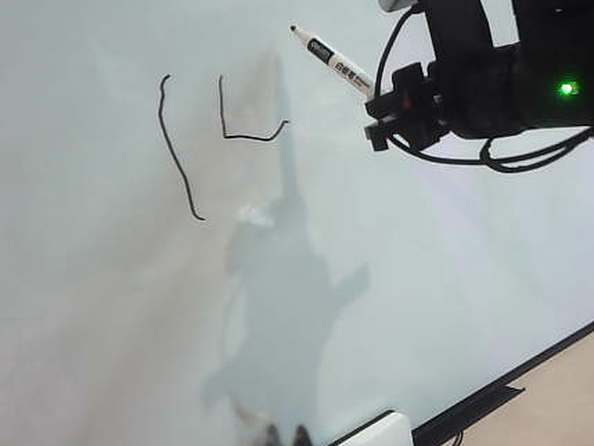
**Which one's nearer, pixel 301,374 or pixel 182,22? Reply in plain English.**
Between pixel 301,374 and pixel 182,22, the one that comes first in depth is pixel 182,22.

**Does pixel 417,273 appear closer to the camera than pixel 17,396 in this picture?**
No.

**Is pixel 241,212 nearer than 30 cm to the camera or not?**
No.

